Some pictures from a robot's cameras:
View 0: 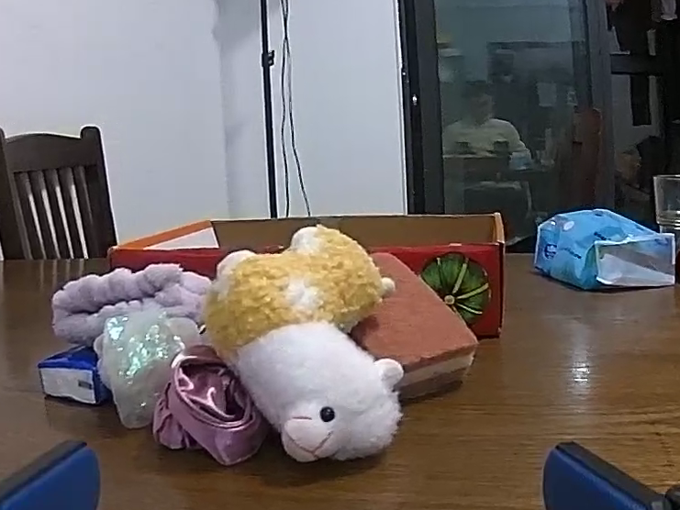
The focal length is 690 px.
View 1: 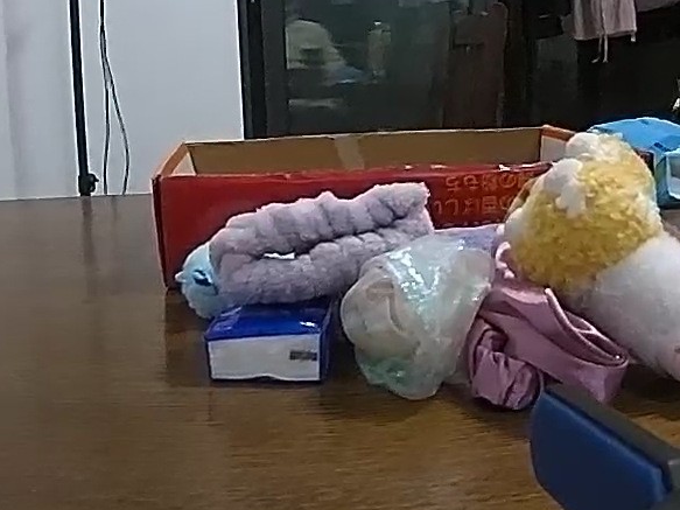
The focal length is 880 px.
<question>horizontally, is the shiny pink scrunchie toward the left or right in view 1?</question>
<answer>Right</answer>
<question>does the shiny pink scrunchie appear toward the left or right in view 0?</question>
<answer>Left</answer>
